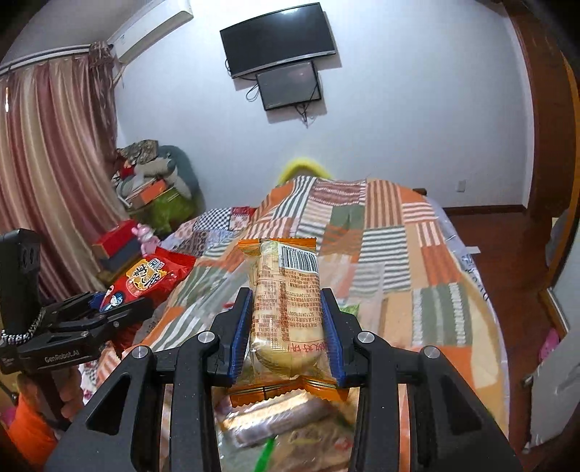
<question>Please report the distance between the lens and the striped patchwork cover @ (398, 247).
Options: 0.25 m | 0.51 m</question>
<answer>0.51 m</answer>
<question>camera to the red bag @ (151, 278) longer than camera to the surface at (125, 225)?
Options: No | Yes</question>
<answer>No</answer>
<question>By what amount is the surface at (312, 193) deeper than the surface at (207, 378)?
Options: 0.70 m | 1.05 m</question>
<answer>0.70 m</answer>
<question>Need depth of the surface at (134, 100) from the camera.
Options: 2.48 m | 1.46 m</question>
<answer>1.46 m</answer>
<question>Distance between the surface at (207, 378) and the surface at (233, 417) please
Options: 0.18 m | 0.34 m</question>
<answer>0.18 m</answer>
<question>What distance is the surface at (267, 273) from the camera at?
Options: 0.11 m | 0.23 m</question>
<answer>0.11 m</answer>
